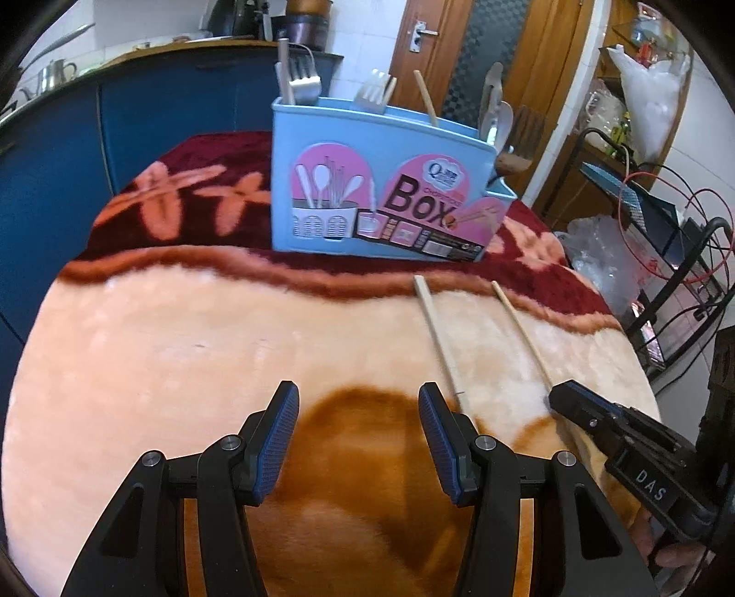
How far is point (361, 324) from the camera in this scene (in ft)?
0.543

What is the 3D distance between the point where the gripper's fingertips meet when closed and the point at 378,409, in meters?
0.016

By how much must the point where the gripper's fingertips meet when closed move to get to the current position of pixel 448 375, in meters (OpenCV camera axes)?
(0.050, 0.000, 0.023)

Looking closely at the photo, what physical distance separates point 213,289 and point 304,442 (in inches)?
4.24

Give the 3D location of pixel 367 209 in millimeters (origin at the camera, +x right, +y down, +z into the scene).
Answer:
(4, -69, 179)

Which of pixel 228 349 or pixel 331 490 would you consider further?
pixel 228 349

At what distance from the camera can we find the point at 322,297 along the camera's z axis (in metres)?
0.173

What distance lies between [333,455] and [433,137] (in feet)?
0.594

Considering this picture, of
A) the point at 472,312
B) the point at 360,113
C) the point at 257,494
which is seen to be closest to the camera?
the point at 257,494

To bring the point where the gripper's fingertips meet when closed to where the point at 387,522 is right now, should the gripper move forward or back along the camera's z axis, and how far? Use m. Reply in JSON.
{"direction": "back", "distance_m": 0.032}

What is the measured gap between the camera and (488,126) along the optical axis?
183mm

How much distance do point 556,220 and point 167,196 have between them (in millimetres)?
922

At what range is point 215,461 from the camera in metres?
0.066

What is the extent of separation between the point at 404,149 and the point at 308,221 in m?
0.080

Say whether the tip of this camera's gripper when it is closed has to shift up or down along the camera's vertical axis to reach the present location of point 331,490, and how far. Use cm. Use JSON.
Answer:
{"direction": "down", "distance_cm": 4.2}

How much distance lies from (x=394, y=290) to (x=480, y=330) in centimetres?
6.5

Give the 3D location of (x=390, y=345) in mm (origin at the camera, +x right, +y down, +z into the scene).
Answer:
(16, 18, 160)

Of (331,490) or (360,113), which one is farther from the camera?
(360,113)

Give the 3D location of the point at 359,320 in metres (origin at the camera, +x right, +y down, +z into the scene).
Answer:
(-0.001, 0.004, 0.167)

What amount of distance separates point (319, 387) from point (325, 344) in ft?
0.083

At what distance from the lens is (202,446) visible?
0.344 ft

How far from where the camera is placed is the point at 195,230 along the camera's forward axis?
7.94 inches

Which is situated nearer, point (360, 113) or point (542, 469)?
point (542, 469)

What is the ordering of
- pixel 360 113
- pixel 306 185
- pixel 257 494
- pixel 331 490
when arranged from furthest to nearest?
pixel 306 185 > pixel 360 113 > pixel 331 490 > pixel 257 494

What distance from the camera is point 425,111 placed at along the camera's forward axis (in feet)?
3.513

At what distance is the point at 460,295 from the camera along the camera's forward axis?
0.657 feet

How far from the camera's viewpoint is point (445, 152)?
15.2 cm
